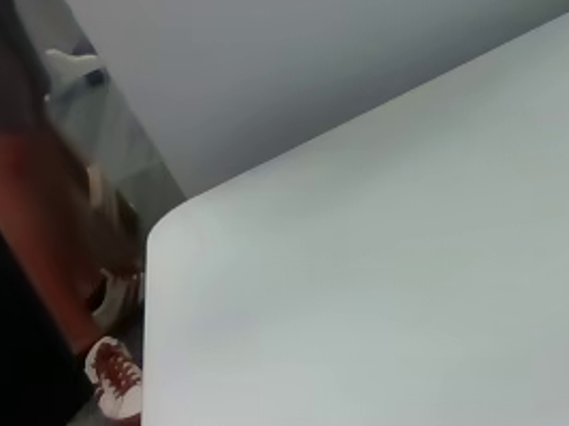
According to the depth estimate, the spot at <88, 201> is 240.9 cm from the camera.
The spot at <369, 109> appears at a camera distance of 80.4 cm.
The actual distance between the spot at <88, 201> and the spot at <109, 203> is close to 7.6 cm.
